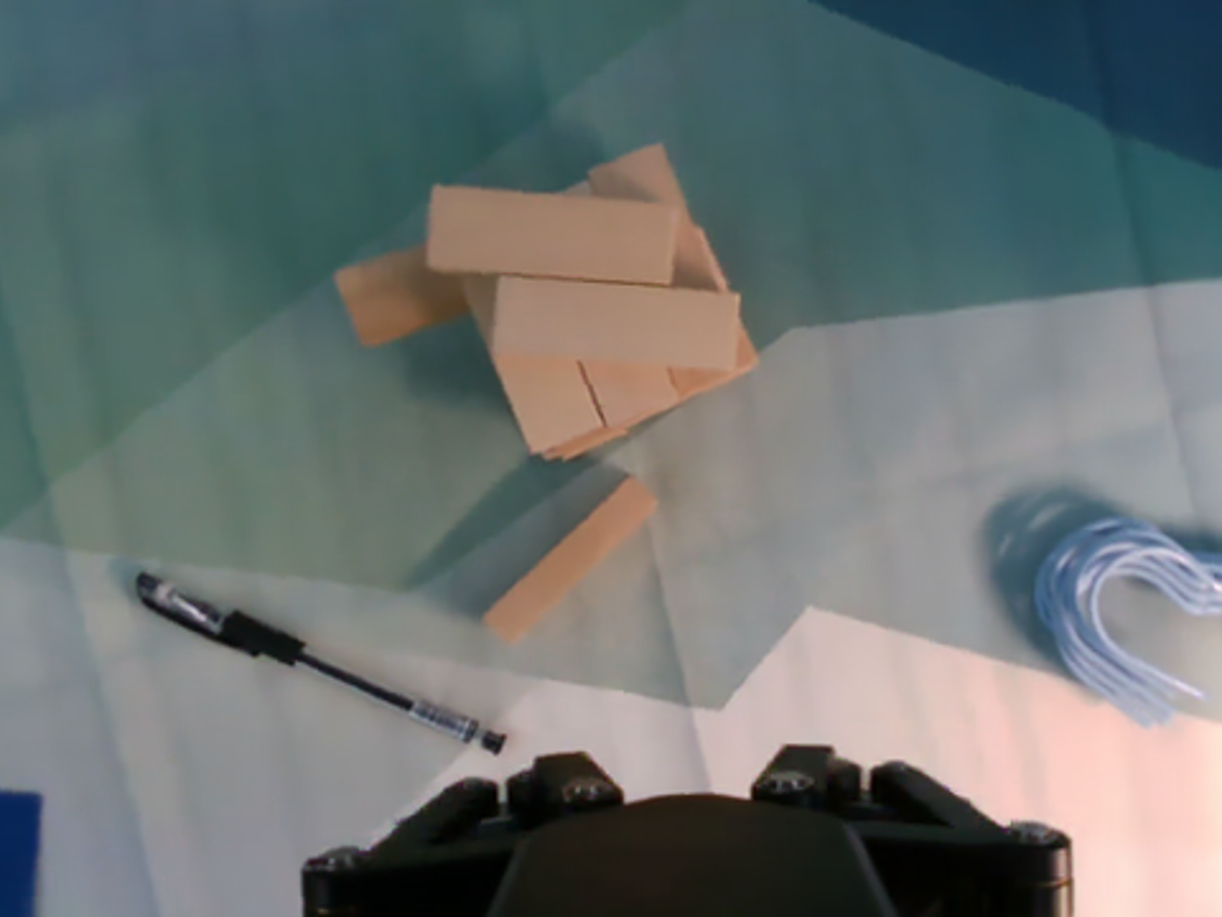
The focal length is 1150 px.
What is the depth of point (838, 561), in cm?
44.7
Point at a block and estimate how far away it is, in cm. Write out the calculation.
Pixel: (625, 510)
Edges: (495, 633), (646, 489)
Span in the image = √((646 - 495)² + (633 - 489)²) = 209 px
True span ≈ 7.6 cm
Depth = focal length · true span / span in the image = 1150 · 7.6 / 209 = 41.8 cm
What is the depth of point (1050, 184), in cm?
44.5
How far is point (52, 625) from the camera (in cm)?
44.2
